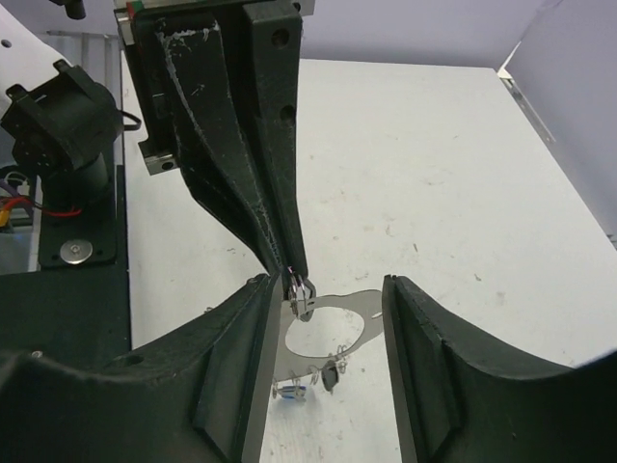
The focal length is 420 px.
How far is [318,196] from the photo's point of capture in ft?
1.862

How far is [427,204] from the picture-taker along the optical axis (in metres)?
0.599

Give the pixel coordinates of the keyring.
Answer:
(344,302)

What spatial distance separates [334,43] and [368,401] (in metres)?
0.602

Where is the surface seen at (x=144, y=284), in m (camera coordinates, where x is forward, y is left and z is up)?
(0.451, 0.171, -0.055)

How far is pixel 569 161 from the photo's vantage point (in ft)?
2.427

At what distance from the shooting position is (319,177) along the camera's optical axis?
0.585 metres

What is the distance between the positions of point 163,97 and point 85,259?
32.2 centimetres

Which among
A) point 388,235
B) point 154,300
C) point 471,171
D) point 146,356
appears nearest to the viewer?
point 146,356

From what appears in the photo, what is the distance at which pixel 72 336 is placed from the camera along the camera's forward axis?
40.6cm

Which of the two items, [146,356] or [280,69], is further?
[280,69]

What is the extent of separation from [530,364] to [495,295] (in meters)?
0.516

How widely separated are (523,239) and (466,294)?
0.158 meters

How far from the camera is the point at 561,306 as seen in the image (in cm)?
54.9

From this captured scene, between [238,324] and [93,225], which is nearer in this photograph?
[238,324]

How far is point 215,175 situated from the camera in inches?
8.11

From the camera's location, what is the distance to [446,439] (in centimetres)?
7.1

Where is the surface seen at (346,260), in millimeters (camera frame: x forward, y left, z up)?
(517, -48, -36)
